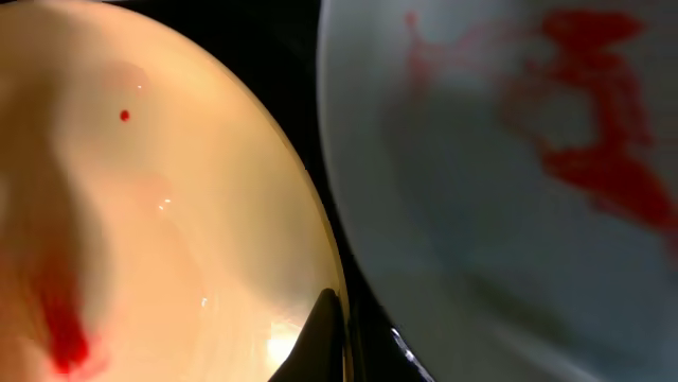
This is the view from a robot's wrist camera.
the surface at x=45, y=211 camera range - 12.2 centimeters
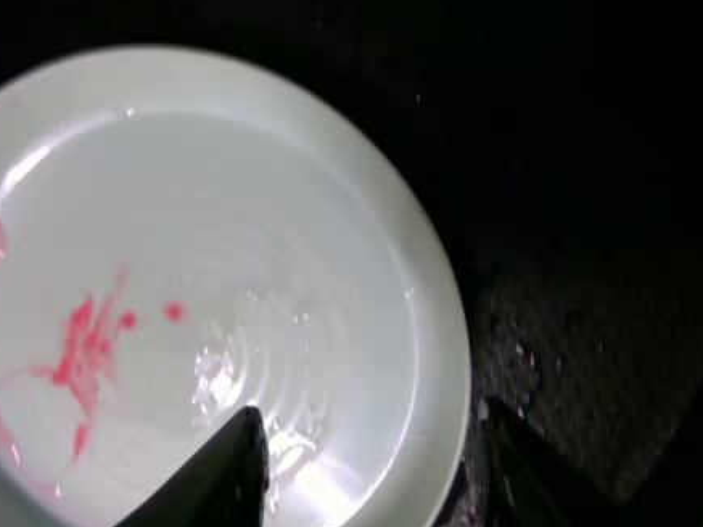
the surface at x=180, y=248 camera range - 16.3 centimeters
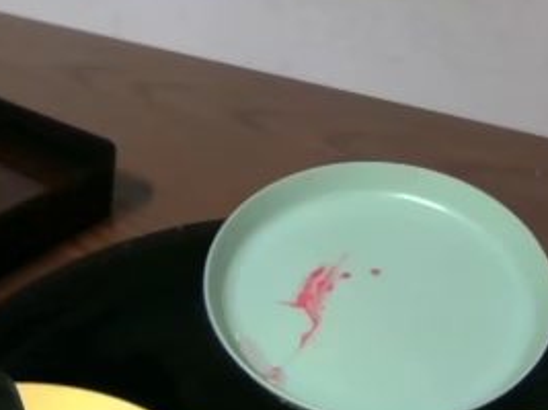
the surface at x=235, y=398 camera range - 31.5 centimeters
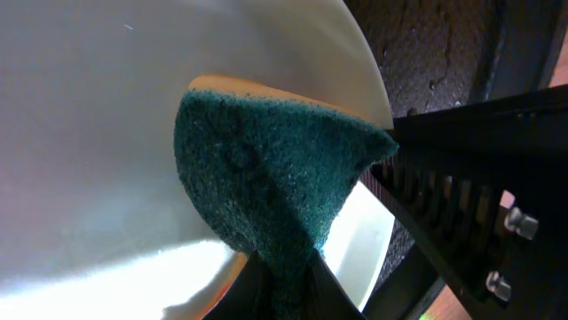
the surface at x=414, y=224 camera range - 9.0 centimeters
